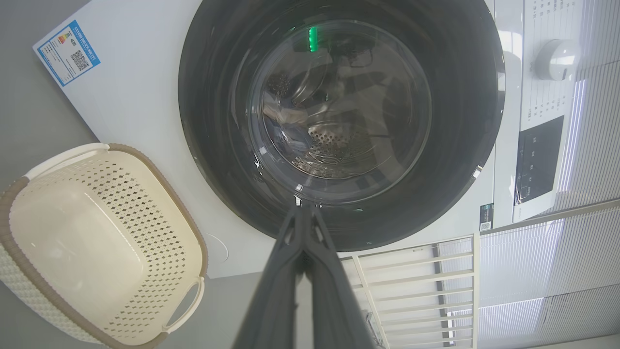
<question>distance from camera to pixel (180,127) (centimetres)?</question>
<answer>39.0 centimetres</answer>
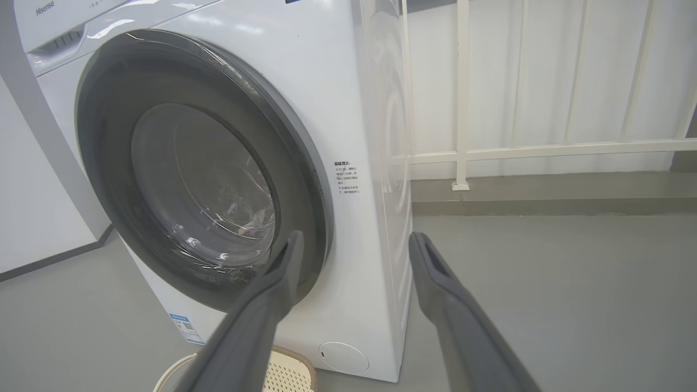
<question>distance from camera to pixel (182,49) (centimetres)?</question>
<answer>29.5 centimetres</answer>
